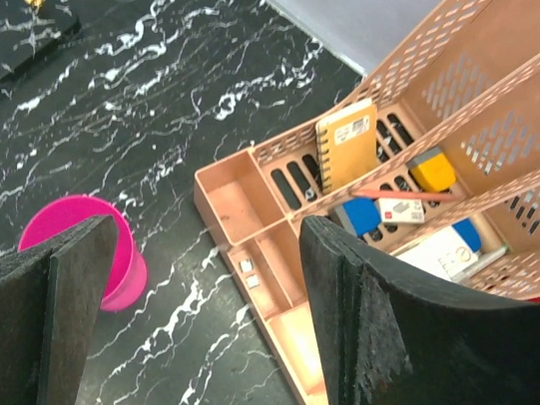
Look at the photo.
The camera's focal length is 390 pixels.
Looking at the image, are the gripper's fingertips to the left or to the right of the organiser @ (458, 89)? -> left
right or left: where does the organiser @ (458, 89) have to go to get to the notebook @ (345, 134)? -> left
Would advancing the gripper 15 centimetres along its pointing direction leave the fingertips short of the point level with the notebook? -> yes
